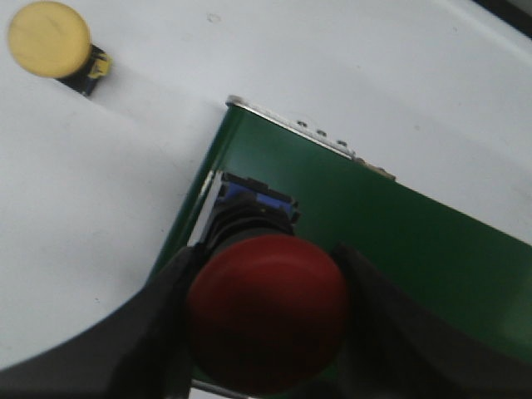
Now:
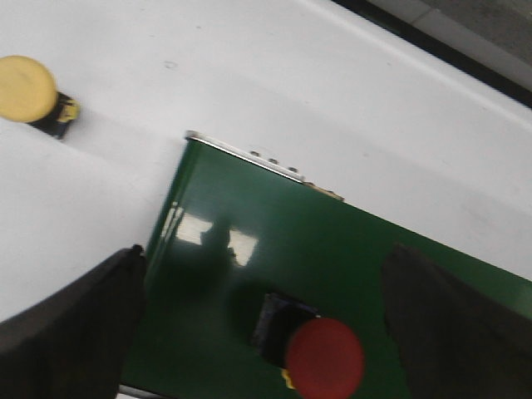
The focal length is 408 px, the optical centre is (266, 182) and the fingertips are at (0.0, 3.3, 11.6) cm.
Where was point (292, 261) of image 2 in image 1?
[335, 241]
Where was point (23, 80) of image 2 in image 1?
[55, 30]
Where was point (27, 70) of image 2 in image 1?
[60, 19]
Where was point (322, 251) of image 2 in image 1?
[369, 233]
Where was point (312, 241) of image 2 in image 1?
[359, 222]
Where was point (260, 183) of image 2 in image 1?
[306, 156]
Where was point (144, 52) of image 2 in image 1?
[185, 2]
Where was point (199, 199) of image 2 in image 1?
[237, 169]
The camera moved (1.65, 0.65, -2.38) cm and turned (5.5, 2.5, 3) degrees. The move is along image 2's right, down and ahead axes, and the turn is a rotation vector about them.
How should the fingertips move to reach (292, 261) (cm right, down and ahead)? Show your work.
In image 1: (335, 241)
Lens distortion: small
Corrected for the turn = (335, 241) rotated by (-5.5, -2.5, -3) degrees = (322, 278)
Disparity in x = 322 - 292 = 30 px
Pixels from centre = 322 - 266 = 56 px
Depth = (focal length * move right - pixels from centre * move ahead) / disparity = (408 * 1.65 - 56 * (-2.38)) / 30 = (673.2 - (-133.28)) / 30 = 806.48 / 30 = 26.9 cm
Right of the camera = (x - centre x) * depth / focal length = (292 - 266) * 26.9 / 408 = 1.7 cm
Down from the camera = (y - centre y) * depth / focal length = (261 - 182) * 26.9 / 408 = 5.2 cm
Offset = (right, down, depth) - fingertips = (1.7, 5.2, 26.9) - (0.0, 3.3, 11.6) = (1.7, 1.9, 15.3) cm
Between the fingers? no
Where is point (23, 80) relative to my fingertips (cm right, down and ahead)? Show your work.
In image 1: (55, 30)
Lens distortion: small
Corrected for the turn = (55, 30) rotated by (-5.5, -2.5, -3) degrees = (32, 82)
Disparity in x = 32 - 23 = 9 px, too small to triangulate
Depth ~ 23.1 cm
Right of the camera ~ -13.6 cm
Down from the camera ~ -5.7 cm
Offset = (right, down, depth) - fingertips = (-13.6, -5.7, 23.1) - (0.0, 3.3, 11.6) = (-13.6, -9.0, 11.5) cm
Between the fingers? no
